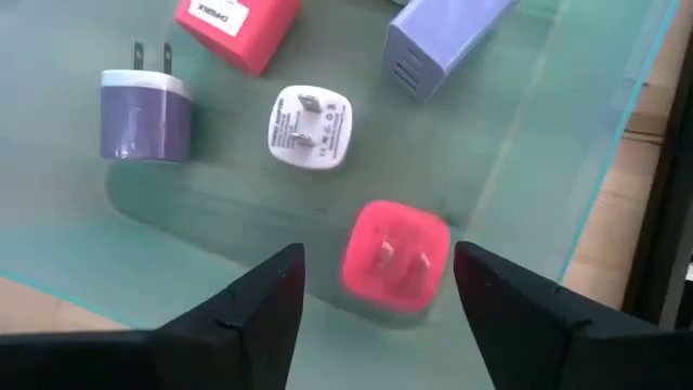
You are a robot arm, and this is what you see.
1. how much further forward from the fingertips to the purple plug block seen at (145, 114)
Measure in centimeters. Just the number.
4.1
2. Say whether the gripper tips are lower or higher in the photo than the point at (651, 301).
higher
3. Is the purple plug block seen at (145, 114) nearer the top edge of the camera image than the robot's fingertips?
yes
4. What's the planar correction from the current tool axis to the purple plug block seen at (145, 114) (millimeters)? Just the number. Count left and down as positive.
[90, -38]
